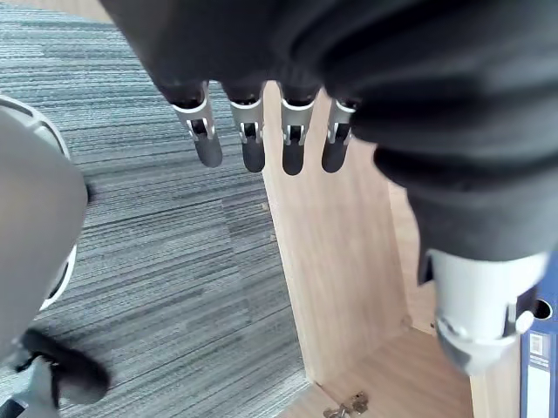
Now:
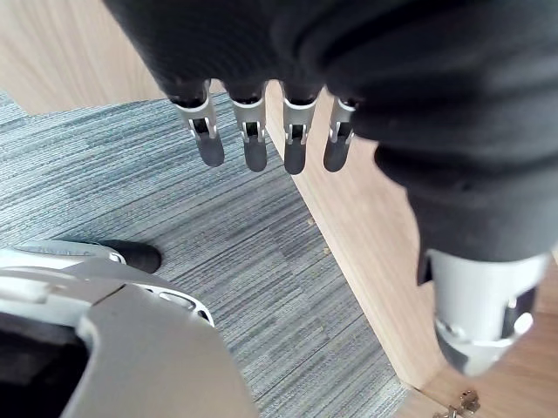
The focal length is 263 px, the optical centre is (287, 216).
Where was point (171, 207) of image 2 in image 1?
[120, 148]
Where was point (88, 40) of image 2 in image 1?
out of view
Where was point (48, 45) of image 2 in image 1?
out of view
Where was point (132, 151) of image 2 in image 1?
[91, 75]
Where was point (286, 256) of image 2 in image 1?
[231, 232]
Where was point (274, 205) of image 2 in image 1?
[233, 179]
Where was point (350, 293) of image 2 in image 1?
[284, 284]
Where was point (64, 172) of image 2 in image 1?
[7, 74]
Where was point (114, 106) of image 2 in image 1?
[85, 22]
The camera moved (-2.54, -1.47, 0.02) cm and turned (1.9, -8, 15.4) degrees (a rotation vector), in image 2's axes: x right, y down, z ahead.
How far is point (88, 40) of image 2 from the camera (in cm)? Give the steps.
In image 1: out of view, so can't triangulate
Estimated depth ≈ 34.6 cm
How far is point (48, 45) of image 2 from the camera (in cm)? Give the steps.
In image 1: out of view, so can't triangulate
Estimated depth ≈ 33.4 cm
